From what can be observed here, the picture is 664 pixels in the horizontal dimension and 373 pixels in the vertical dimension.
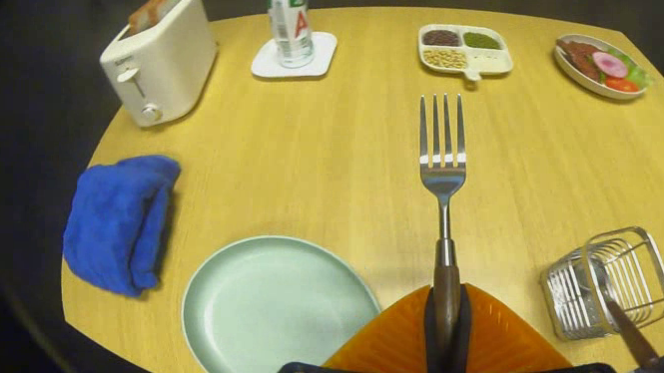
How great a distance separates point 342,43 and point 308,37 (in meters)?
0.093

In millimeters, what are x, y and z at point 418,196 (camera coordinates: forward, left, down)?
(340, -93, 13)

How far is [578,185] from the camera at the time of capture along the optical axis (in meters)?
0.305

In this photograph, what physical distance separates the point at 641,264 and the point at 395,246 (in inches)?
11.28

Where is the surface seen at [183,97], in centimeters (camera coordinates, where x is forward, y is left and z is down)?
(43.3, 24.0, -13.8)

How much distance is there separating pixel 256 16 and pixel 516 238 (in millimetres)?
719

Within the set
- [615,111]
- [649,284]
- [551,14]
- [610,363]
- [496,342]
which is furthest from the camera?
[551,14]

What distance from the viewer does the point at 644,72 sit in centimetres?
35.5

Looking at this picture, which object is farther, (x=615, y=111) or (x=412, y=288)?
(x=615, y=111)

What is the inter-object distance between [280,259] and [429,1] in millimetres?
634

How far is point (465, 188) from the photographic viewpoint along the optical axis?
335 millimetres

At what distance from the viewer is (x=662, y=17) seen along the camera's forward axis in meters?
0.364

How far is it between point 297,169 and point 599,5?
2.576 feet

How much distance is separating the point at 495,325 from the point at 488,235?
8.98 inches

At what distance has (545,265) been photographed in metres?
0.266

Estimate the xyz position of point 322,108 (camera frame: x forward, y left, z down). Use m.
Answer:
(0.434, 0.018, -0.121)

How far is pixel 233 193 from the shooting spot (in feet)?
1.216

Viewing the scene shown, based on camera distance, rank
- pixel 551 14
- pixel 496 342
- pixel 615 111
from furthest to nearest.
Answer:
pixel 551 14, pixel 615 111, pixel 496 342

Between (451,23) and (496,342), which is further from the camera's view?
(451,23)

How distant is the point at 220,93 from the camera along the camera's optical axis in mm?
478

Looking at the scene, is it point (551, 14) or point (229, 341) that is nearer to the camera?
point (229, 341)

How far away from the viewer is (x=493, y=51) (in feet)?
1.494

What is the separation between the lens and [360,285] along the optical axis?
270mm
